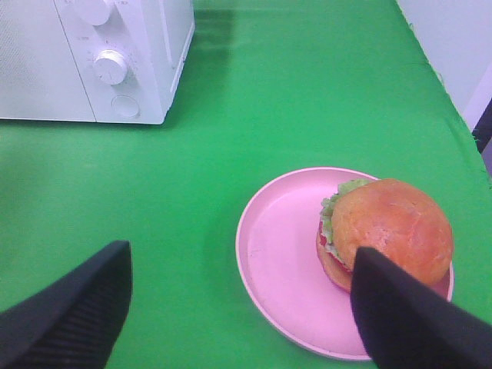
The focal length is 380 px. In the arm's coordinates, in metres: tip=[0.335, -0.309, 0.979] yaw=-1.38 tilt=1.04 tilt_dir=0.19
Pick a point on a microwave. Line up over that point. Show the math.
Microwave: at (100, 54)
Where the gripper would land: below the image
Gap right in the image ≈ -0.161 m
Gap up in the image ≈ 0.339 m
Image right, in the arm's axes = (cos(yaw), sin(yaw)) = (cos(-1.38), sin(-1.38)) = (0.190, -0.982)
Image up, in the arm's axes = (-sin(yaw), cos(yaw)) = (0.982, 0.190)
Move = gap right × image right + gap up × image up = -0.161 × (0.190, -0.982) + 0.339 × (0.982, 0.190) = (0.302, 0.223) m
Goal = tip + move = (0.335, -0.309) + (0.302, 0.223) = (0.637, -0.086) m
Distance to move = √(0.302² + 0.223²) = 0.375 m
Lined up before moving (within 0.02 m)? 0.375 ≥ 0.02, so no
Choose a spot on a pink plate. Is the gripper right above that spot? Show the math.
Pink plate: at (277, 261)
Where the gripper would land: below the image
Gap right in the image ≈ 0.039 m
Gap up in the image ≈ 0.119 m
Image right, in the arm's axes = (cos(yaw), sin(yaw)) = (cos(-1.38), sin(-1.38)) = (0.190, -0.982)
Image up, in the arm's axes = (-sin(yaw), cos(yaw)) = (0.982, 0.190)
Move = gap right × image right + gap up × image up = 0.039 × (0.190, -0.982) + 0.119 × (0.982, 0.190) = (0.124, -0.016) m
Goal = tip + move = (0.335, -0.309) + (0.124, -0.016) = (0.459, -0.325) m
Distance to move = √(0.124² + (-0.016)²) = 0.125 m
Lined up (within 0.02 m)? 0.125 ≥ 0.02, so no
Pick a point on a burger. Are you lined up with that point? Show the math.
Burger: at (388, 231)
Where the gripper would land: below the image
Gap right in the image ≈ 0.121 m
Gap up in the image ≈ 0.104 m
Image right, in the arm's axes = (cos(yaw), sin(yaw)) = (cos(-1.38), sin(-1.38)) = (0.190, -0.982)
Image up, in the arm's axes = (-sin(yaw), cos(yaw)) = (0.982, 0.190)
Move = gap right × image right + gap up × image up = 0.121 × (0.190, -0.982) + 0.104 × (0.982, 0.190) = (0.125, -0.099) m
Goal = tip + move = (0.335, -0.309) + (0.125, -0.099) = (0.460, -0.408) m
Distance to move = √(0.125² + (-0.099)²) = 0.159 m
Lined up (within 0.02 m)? 0.159 ≥ 0.02, so no
